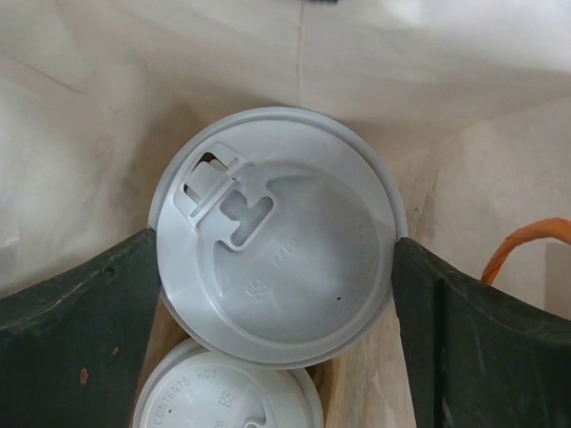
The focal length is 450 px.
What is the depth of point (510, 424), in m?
0.067
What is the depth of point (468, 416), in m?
0.082
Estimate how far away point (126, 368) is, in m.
0.118
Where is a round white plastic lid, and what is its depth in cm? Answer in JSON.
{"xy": [278, 221], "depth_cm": 14.3}
